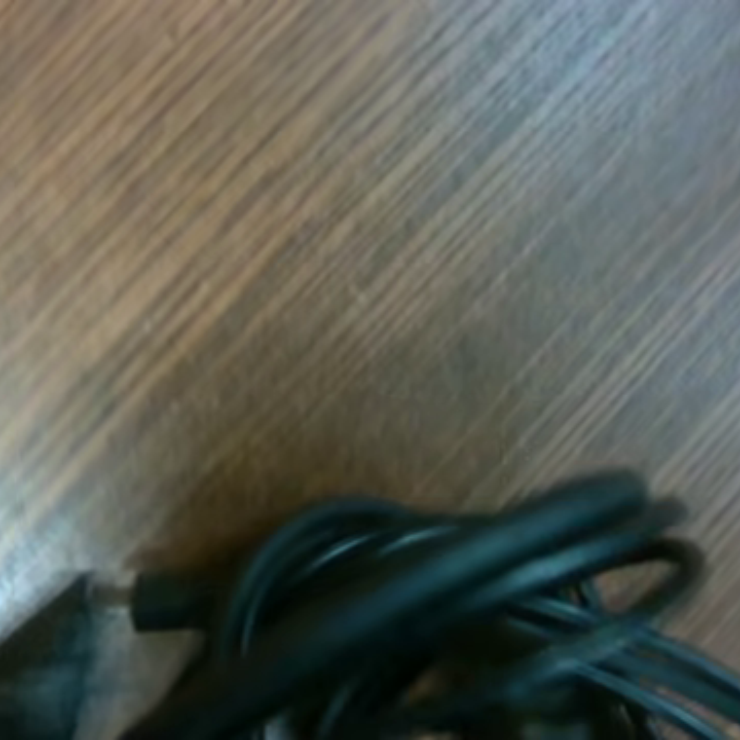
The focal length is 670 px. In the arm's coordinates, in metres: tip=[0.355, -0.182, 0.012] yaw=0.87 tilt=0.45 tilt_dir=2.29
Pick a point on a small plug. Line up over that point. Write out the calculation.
Small plug: at (159, 603)
Going straight down, the gripper lands at: (268, 586)
Gap right in the image ≈ -0.018 m
Gap up in the image ≈ -0.007 m
Image right, in the arm's axes = (cos(yaw), sin(yaw)) = (cos(0.87), sin(0.87)) = (0.645, 0.764)
Image up, in the arm's axes = (-sin(yaw), cos(yaw)) = (-0.764, 0.645)
Move = gap right × image right + gap up × image up = -0.018 × (0.645, 0.764) + (-0.007) × (-0.764, 0.645) = (-0.006, -0.018) m
New position = tip + move = (0.355, -0.182) + (-0.006, -0.018) = (0.349, -0.200) m
Length of the move = √((-0.006)² + (-0.018)²) = 0.019 m
Lined up already (within 0.02 m)? 0.019 < 0.02, so yes
